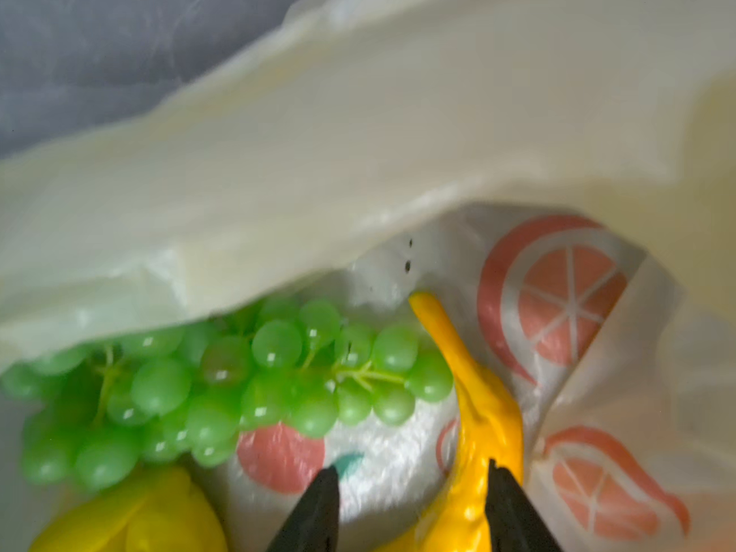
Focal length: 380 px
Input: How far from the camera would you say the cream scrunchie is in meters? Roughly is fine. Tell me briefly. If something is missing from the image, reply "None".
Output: None
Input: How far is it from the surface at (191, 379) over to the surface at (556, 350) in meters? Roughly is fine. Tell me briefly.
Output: The distance is about 0.14 meters.
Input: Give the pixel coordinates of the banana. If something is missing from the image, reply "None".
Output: (482, 413)
